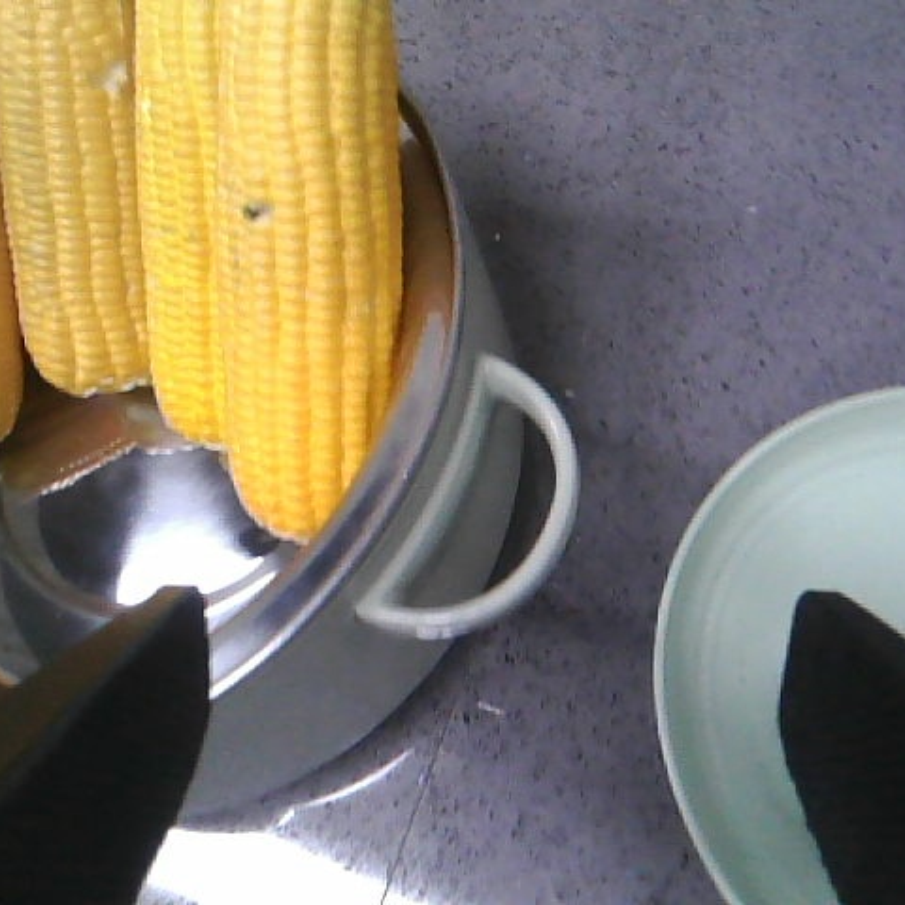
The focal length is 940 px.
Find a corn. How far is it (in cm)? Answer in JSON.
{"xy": [59, 51], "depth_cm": 25.7}
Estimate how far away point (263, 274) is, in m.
0.23
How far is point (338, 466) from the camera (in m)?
0.24
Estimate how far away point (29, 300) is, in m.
0.28
